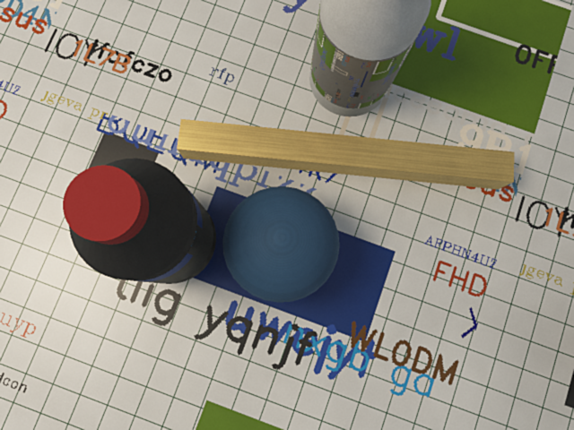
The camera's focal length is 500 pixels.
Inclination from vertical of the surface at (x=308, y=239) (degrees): 66
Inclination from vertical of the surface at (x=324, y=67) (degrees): 0
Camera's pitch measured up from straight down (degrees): 9
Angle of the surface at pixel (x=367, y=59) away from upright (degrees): 1
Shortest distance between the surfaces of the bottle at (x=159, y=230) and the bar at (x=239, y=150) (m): 0.025
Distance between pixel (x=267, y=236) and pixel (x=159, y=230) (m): 0.060
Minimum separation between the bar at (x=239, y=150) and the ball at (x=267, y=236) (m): 0.021
